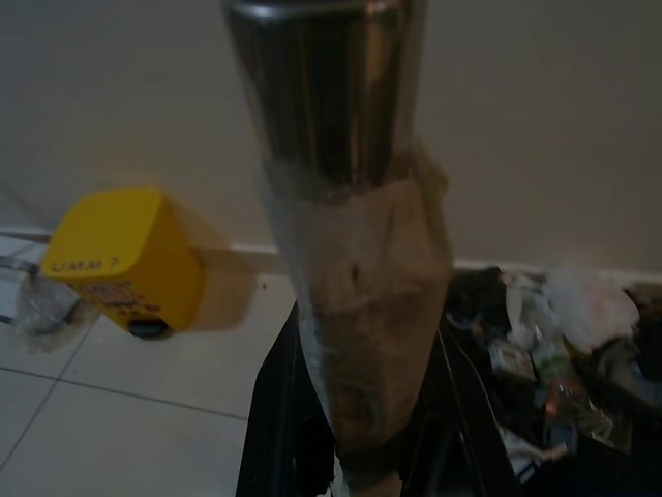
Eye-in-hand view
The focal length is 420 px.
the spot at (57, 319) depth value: 100.9 cm.
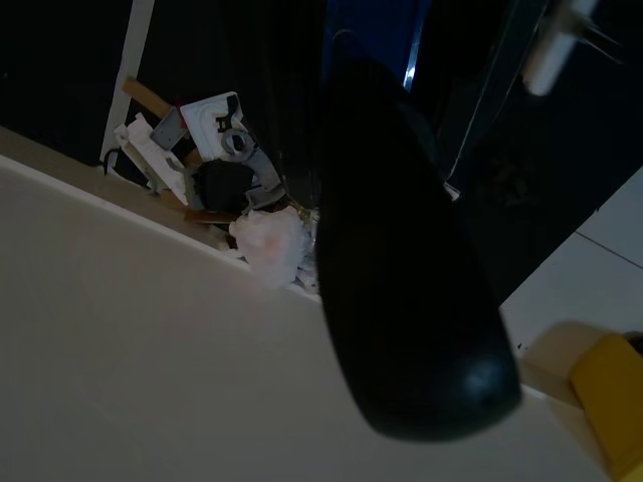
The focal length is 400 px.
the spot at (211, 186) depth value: 80.7 cm.
